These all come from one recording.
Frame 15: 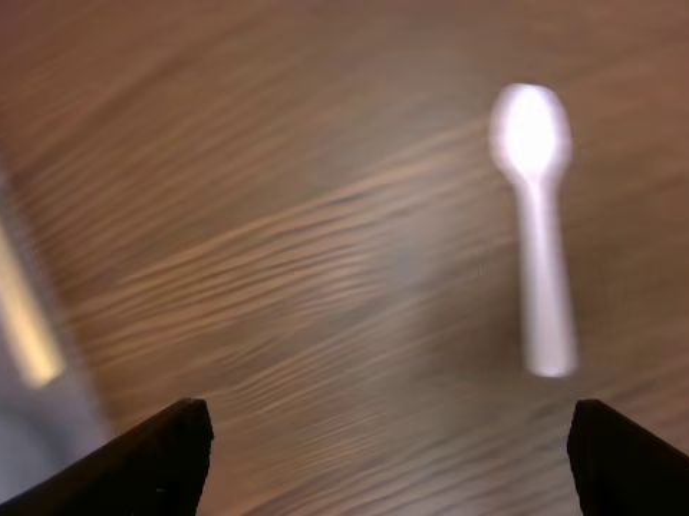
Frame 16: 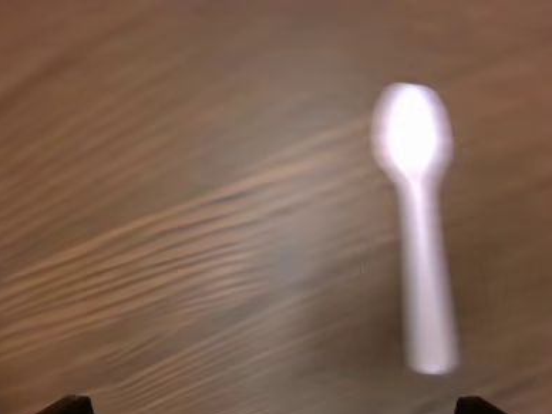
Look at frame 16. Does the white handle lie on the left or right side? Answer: right
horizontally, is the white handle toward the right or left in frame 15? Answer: right
